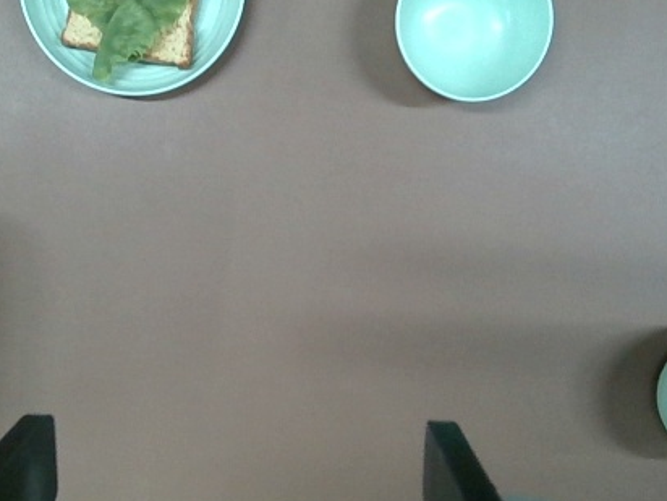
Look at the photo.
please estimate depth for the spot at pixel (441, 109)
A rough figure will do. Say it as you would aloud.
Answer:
Fifty-nine centimetres.
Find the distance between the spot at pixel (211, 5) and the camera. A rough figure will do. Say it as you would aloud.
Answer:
Fifty-five centimetres.
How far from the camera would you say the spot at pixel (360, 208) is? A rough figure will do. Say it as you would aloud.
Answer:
Sixty centimetres.
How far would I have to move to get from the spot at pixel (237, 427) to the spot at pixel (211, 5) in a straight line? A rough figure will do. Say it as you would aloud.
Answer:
Forty centimetres.
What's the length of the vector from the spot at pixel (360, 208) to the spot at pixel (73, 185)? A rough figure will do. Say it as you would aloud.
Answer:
Twenty-seven centimetres.
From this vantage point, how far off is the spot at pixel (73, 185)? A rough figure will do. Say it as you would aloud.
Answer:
Fifty-seven centimetres.
